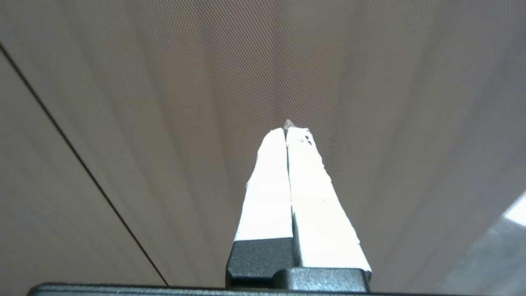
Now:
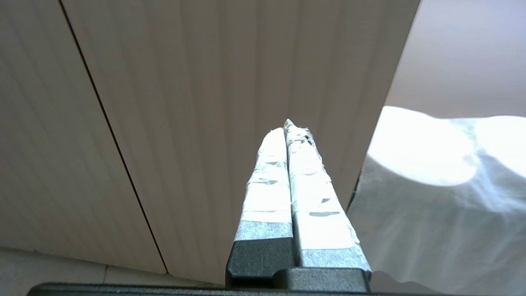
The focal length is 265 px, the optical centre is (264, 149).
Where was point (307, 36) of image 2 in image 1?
[433, 38]
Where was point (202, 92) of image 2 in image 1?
[233, 138]
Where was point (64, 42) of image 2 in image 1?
[2, 77]
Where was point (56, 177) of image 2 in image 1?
[42, 239]
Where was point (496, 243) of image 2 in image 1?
out of view
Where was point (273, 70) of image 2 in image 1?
[358, 99]
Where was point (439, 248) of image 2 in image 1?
out of view
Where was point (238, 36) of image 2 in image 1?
[300, 47]
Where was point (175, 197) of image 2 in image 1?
[197, 258]
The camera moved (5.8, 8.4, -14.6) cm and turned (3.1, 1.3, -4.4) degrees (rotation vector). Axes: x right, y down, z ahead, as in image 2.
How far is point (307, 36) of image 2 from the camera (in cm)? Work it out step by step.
Same point in image 1: (433, 38)
Lens distortion: small
With the camera's turn undone = (433, 38) rotated by (-3.1, -1.3, 4.4) degrees = (429, 68)
Shift in x = 429 - 307 = 122 px
Pixels from centre = 429 - 264 = 165 px
Depth = (focal length * move right - pixels from centre * move ahead) / shift = (265 * 5.8 - 165 * (-14.6)) / 122 = (1537 - (-2409)) / 122 = 3946 / 122 = 32.3 cm
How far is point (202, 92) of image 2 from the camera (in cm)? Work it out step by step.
Same point in image 1: (233, 138)
Lens distortion: small
With the camera's turn undone = (233, 138) rotated by (-3.1, -1.3, 4.4) degrees = (227, 150)
Shift in y = 150 - 92 = 58 px
Pixels from centre = 150 - 149 = 1 px
Depth = (focal length * move down - pixels from centre * move ahead) / shift = (265 * 8.4 - 1 * (-14.6)) / 58 = (2226 - (-14.6)) / 58 = 2240.6 / 58 = 38.6 cm
